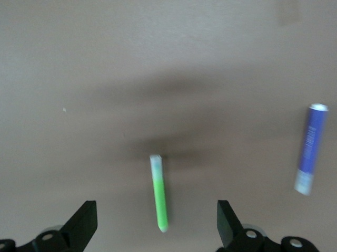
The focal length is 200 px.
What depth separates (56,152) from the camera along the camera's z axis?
0.300 meters

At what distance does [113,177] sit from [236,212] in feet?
0.666

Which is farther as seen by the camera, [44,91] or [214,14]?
[44,91]

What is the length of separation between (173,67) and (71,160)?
203 mm

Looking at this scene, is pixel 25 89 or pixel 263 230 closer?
pixel 25 89

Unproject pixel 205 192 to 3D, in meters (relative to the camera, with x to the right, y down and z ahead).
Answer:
(0.055, 0.100, 0.315)

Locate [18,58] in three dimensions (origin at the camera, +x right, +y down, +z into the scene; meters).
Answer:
(-0.189, -0.087, 0.252)

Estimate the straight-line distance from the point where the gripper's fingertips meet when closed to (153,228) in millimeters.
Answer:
214

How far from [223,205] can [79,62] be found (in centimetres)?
22.9

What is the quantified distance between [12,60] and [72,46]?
0.082 m

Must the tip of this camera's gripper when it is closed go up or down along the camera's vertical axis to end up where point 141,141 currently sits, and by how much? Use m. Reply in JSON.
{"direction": "up", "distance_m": 0.044}

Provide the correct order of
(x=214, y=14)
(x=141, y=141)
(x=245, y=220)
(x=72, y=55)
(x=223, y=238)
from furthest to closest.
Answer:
(x=245, y=220)
(x=141, y=141)
(x=72, y=55)
(x=214, y=14)
(x=223, y=238)

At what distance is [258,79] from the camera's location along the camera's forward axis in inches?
9.78

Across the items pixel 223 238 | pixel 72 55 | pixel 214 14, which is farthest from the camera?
pixel 72 55

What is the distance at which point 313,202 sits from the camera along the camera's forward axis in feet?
1.023

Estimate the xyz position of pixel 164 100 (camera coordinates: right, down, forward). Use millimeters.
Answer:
(-7, -36, 264)

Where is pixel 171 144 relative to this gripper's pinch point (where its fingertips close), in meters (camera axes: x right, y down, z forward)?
(0.013, -0.039, 0.122)

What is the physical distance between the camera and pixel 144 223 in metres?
0.344

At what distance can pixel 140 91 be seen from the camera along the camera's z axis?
0.855 feet

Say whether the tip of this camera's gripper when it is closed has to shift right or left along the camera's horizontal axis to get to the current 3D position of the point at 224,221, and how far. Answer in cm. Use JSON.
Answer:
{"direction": "right", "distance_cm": 4.4}

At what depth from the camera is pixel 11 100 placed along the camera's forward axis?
0.273 meters

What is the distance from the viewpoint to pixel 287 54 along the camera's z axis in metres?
0.236

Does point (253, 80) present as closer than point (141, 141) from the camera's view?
Yes

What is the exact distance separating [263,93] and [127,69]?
0.171 meters

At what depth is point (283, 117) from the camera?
26.5 centimetres

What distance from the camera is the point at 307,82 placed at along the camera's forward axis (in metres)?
0.247

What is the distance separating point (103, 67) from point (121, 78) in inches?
1.00
